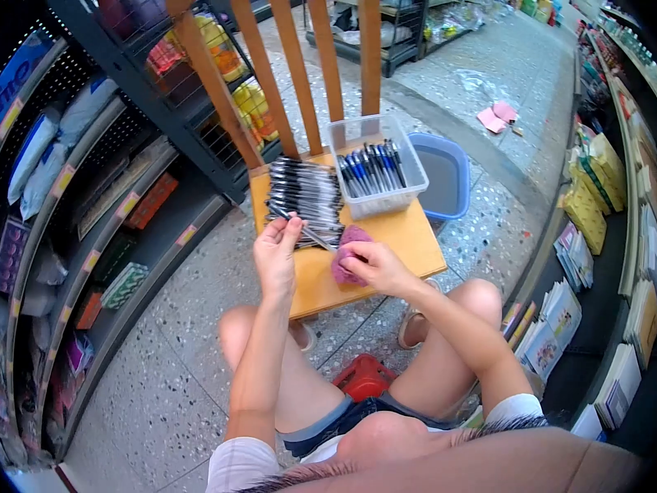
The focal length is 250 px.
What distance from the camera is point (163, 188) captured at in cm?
81.6

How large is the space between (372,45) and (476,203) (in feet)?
2.617

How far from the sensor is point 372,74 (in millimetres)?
424

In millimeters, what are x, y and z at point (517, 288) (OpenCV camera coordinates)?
(765, 167, 795)

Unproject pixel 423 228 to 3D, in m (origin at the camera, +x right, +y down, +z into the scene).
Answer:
(0.204, -0.038, 0.513)

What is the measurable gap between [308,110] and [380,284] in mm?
365

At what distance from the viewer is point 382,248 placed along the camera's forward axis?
1.169ft

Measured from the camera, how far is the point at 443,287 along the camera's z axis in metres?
0.832

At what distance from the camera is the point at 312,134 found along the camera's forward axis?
51.5cm

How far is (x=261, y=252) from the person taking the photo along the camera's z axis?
0.348 m

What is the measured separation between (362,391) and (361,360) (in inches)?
7.38

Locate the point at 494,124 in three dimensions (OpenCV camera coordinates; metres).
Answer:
(0.858, -0.630, 0.978)

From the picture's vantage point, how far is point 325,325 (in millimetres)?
847

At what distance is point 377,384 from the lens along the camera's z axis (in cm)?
54.4

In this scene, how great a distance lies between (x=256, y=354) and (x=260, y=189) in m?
0.366

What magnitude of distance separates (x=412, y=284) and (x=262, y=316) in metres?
0.220

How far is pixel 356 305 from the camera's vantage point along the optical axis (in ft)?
2.831

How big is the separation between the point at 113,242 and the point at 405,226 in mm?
1087
